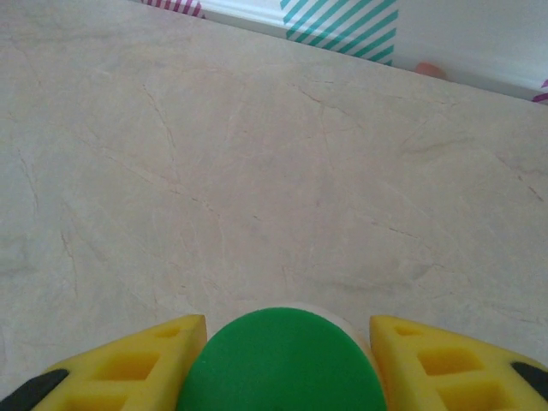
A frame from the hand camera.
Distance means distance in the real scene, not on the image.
* **est. distance pixel (444, 265) to pixel (153, 312):** 0.16 metres
* **depth of pixel (51, 168):** 0.26 metres
* **pixel (25, 250) z-depth:** 0.23 metres
* **spatial distance pixel (25, 250) to pixel (80, 231):** 0.04 metres
* **camera-to-pixel (444, 265) distance:** 0.17 metres
* **sensor-to-pixel (240, 13) distance:** 0.27 metres
* **which farther pixel (337, 293) vs pixel (80, 231):** pixel (80, 231)
* **pixel (240, 13) → pixel (337, 293) length:** 0.23 metres
